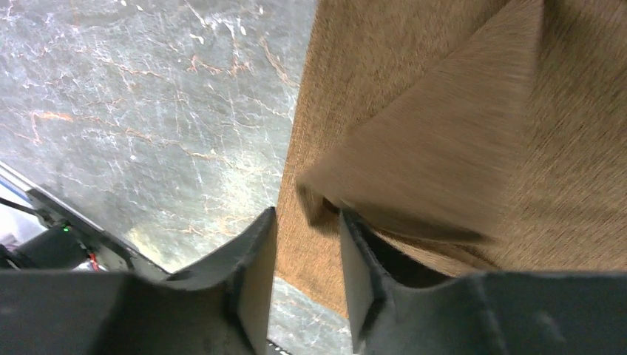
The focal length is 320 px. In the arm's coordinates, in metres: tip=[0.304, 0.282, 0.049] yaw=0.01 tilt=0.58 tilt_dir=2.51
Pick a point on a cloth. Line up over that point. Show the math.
Cloth: at (460, 129)
Spot straight below the gripper: (336, 181)
Offset right in the picture ≈ 0.053 m
Offset up in the picture ≈ 0.040 m
Picture right, in the arm's axes = (cos(yaw), sin(yaw)) = (cos(0.01), sin(0.01)) = (1.000, 0.010)
Picture up, in the arm's axes = (-sin(yaw), cos(yaw)) = (-0.010, 1.000)
Move = offset right * picture right + offset up * picture up = 0.053 * (1.000, 0.010) + 0.040 * (-0.010, 1.000) = (0.053, 0.041) m
New position = tip + move = (0.304, 0.282) + (0.053, 0.041) = (0.357, 0.323) m
Length of the move = sqrt(0.053^2 + 0.041^2) = 0.067 m
Lined up already (within 0.02 m)? 0.067 >= 0.02, so no
